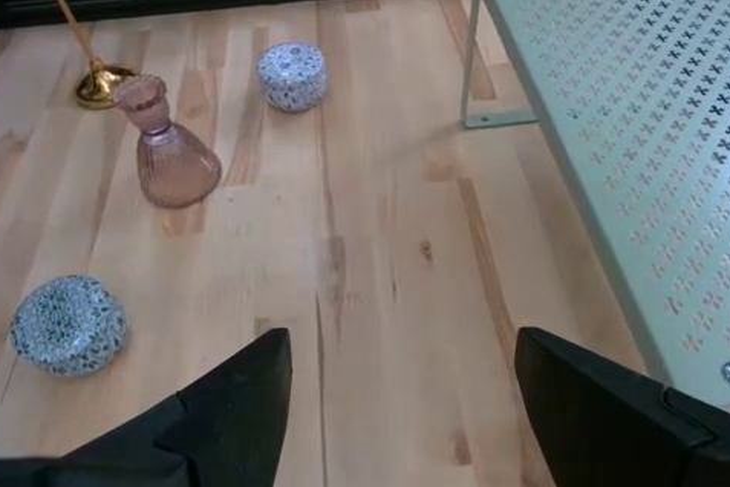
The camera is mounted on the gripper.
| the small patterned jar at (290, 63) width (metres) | 0.058 |
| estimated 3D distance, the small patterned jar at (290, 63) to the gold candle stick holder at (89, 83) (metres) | 0.220 |
